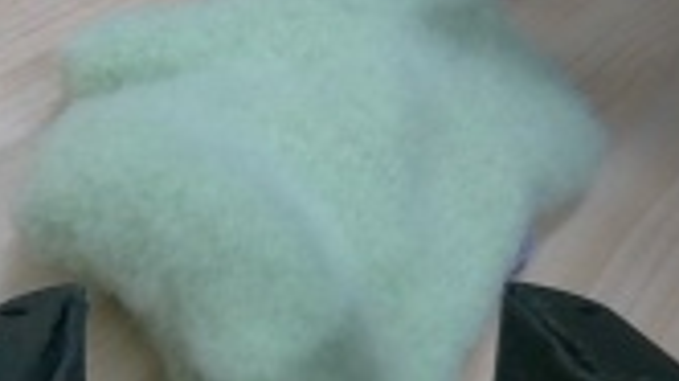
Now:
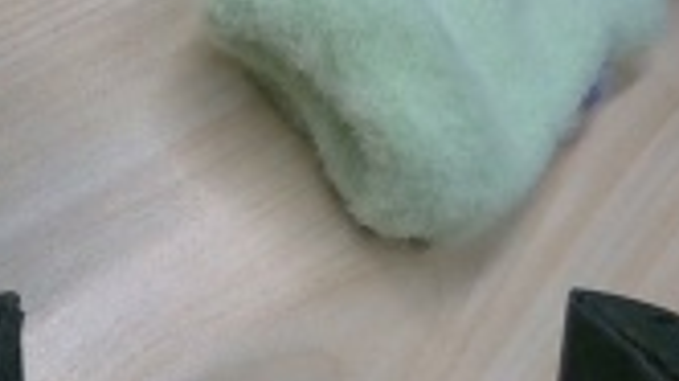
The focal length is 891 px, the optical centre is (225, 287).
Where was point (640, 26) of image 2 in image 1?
[571, 172]
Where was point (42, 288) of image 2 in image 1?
out of view
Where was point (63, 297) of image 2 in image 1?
out of view
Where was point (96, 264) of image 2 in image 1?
out of view
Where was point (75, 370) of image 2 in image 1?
out of view
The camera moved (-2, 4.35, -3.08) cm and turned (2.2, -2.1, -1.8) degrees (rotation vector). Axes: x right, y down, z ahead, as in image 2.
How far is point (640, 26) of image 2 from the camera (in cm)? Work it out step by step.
In image 1: (571, 172)
Lens distortion: small
Without the rotation = (571, 172) rotated by (-2.2, 2.1, 1.8) degrees = (611, 217)
Disparity in y = 217 - 26 = 191 px
Pixels from centre = 217 - 287 = -70 px
Depth = (focal length * move down - pixels from centre * move ahead) / disparity = (891 * 4.35 - (-70) * (-3.08)) / 191 = (3875.85 - 215.6) / 191 = 3660.25 / 191 = 19.2 cm
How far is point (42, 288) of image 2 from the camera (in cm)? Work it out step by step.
In image 1: out of view, so can't triangulate
Depth by eye: about 13.9 cm
